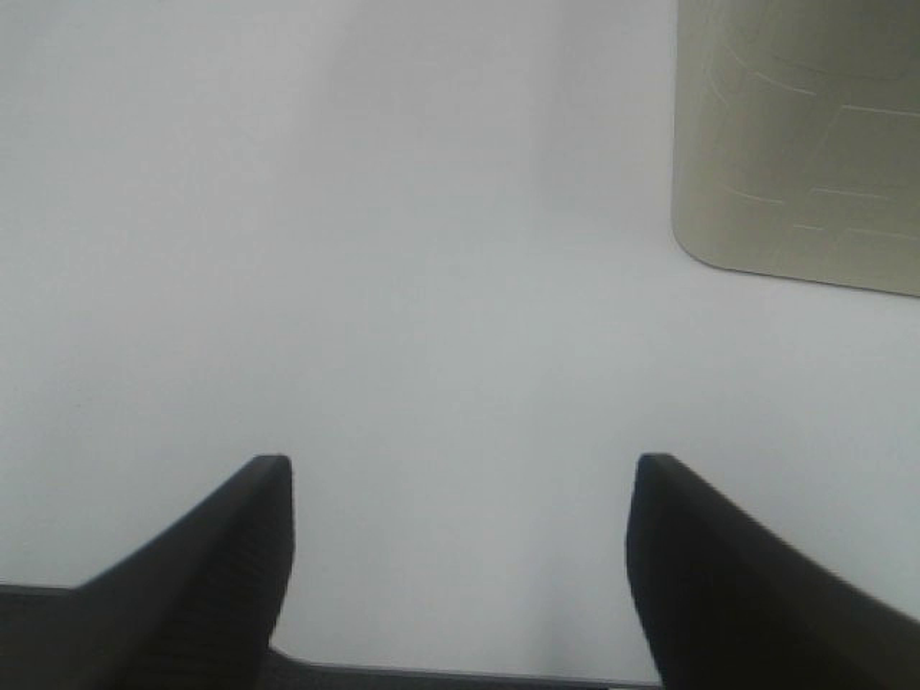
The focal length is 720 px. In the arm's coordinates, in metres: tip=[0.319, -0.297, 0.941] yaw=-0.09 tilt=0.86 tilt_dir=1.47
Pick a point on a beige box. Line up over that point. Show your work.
Beige box: at (805, 130)
Where the gripper would land: (439, 630)
Error right in the picture ≈ 0.157 m
Error up in the picture ≈ 0.195 m
Picture right, in the arm's axes = (cos(yaw), sin(yaw)) = (cos(-0.09), sin(-0.09)) = (0.996, -0.090)
Picture up, in the arm's axes = (-sin(yaw), cos(yaw)) = (0.090, 0.996)
Move = error right × picture right + error up × picture up = 0.157 × (0.996, -0.090) + 0.195 × (0.090, 0.996) = (0.174, 0.180) m
Target = tip + move = (0.319, -0.297) + (0.174, 0.180) = (0.493, -0.117) m
Distance to move = √(0.174² + 0.180²) = 0.250 m
Already lined up (within 0.02 m)? 0.250 ≥ 0.02, so no
